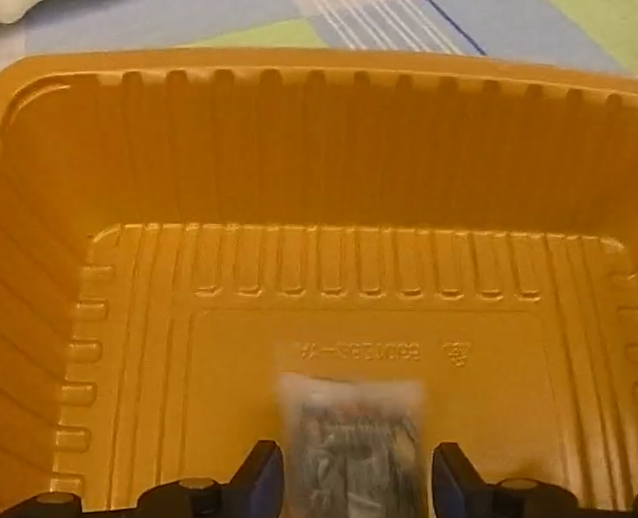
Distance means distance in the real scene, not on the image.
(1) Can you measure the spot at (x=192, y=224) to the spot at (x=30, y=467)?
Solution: 0.109 metres.
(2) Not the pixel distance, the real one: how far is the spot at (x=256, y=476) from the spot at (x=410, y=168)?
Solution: 0.141 metres.
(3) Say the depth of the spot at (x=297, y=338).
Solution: 0.222 metres.
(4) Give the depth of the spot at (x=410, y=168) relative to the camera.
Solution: 0.229 metres.
